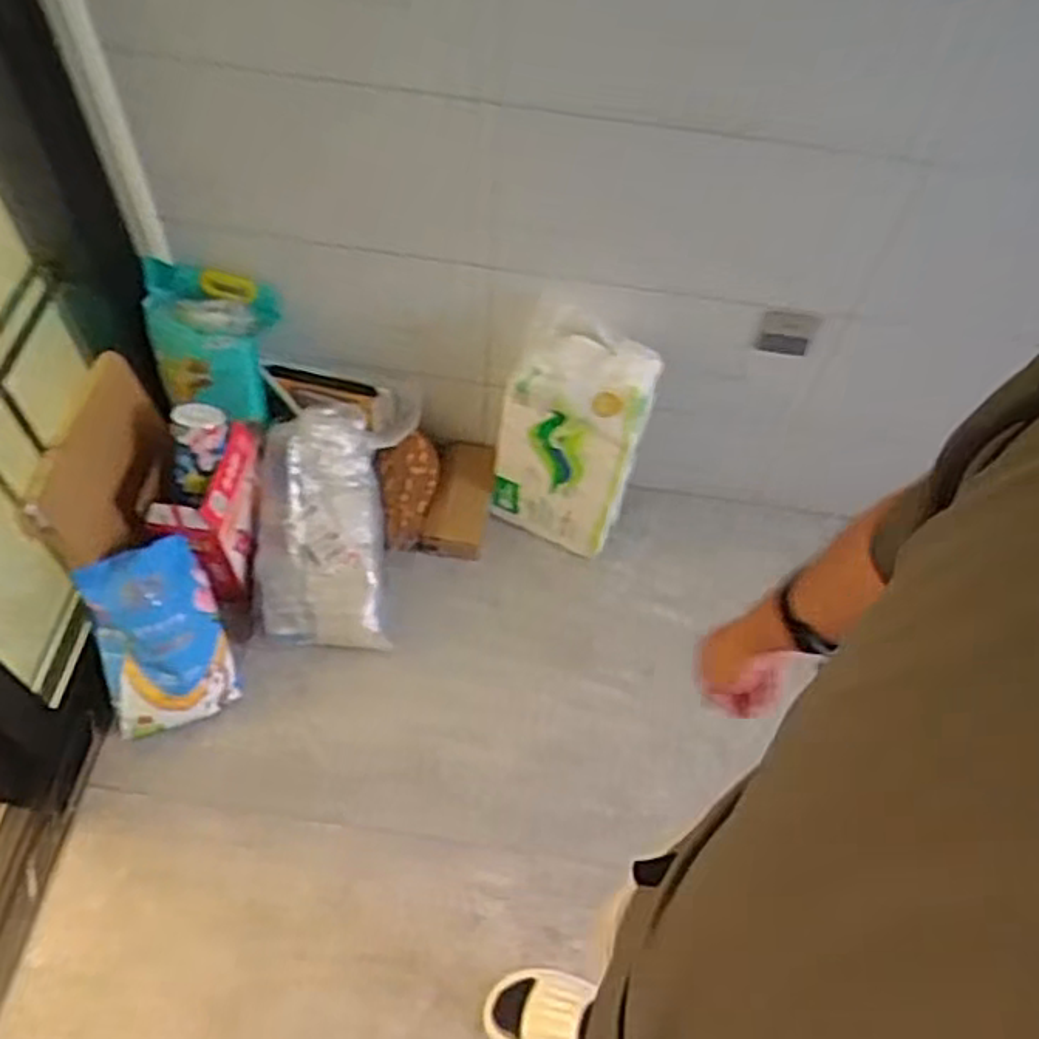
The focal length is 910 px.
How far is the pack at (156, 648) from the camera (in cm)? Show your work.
Opposite edges: (132, 548), (186, 726)
Physical span ≈ 32.7 cm
Span in the image = √((186 - 132)² + (726 - 548)²) = 186 px
Distance = focal length × physical span / span in the image = 910 × 32.7 / 186 = 160.0 cm
